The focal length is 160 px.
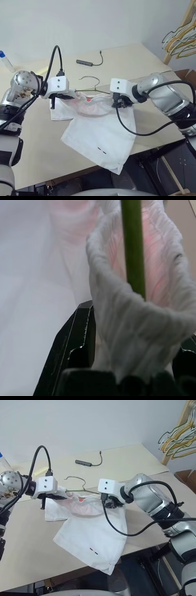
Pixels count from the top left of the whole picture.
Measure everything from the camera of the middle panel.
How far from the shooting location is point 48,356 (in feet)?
0.200

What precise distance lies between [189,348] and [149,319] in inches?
0.87

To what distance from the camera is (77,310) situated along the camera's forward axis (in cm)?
7.6

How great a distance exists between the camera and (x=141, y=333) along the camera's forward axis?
0.232 ft

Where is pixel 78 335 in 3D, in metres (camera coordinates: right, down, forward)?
(-0.008, 0.015, 0.066)

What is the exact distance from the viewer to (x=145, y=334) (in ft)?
0.231

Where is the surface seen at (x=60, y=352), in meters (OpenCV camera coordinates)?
(-0.014, 0.020, 0.061)

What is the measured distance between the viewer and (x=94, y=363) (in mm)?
73

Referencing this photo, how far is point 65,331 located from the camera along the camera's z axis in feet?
0.225

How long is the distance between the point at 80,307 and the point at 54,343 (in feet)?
0.069

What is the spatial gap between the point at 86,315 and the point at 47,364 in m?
0.025

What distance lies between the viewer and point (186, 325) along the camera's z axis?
7.0 cm

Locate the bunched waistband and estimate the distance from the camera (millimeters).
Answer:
(142,323), 70 millimeters

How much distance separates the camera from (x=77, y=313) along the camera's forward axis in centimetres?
7.5
